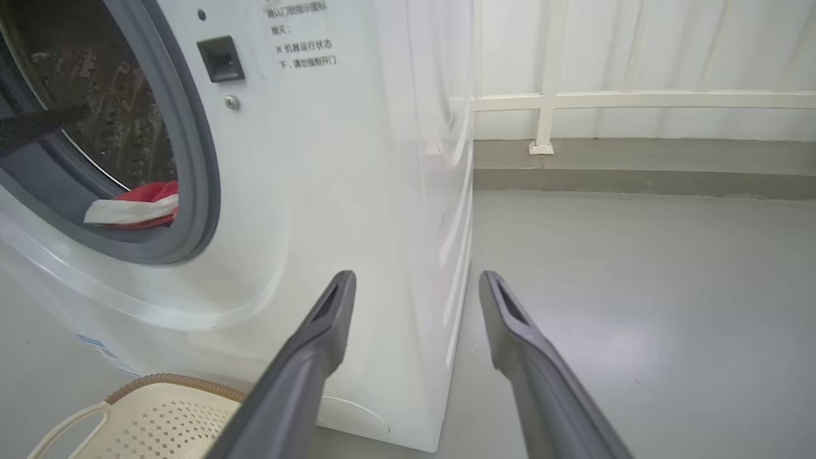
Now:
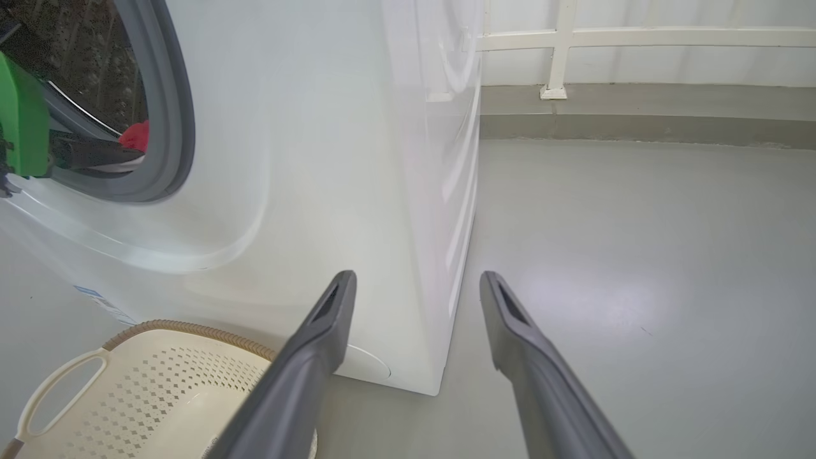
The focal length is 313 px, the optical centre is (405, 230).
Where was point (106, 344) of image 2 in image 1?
[108, 398]
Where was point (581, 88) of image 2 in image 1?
[566, 143]
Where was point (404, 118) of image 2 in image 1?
[409, 211]
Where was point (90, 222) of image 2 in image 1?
[107, 277]
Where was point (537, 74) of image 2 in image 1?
[526, 131]
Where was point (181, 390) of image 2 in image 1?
[177, 444]
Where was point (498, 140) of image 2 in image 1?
[491, 191]
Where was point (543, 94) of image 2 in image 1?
[531, 150]
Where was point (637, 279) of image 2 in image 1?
[628, 330]
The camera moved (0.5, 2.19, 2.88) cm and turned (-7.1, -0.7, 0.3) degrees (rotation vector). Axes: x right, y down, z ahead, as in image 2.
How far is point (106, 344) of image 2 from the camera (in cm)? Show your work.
In image 1: (108, 398)
Lens distortion: too large to triangulate
Depth by eye ≈ 36.9 cm
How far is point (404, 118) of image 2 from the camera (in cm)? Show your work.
In image 1: (409, 211)
Lens distortion: small
Without the rotation = (409, 211) rotated by (7.1, 0.7, -0.3) degrees = (413, 172)
Parallax in y = 172 - 118 = 54 px
Pixels from centre = 172 - 230 = -58 px
Depth = (focal length × move down - pixels from centre × move ahead) / parallax = (313 × 2.19 - (-58) × 2.88) / 54 = (685.47 - (-167.04)) / 54 = 852.51 / 54 = 15.8 cm
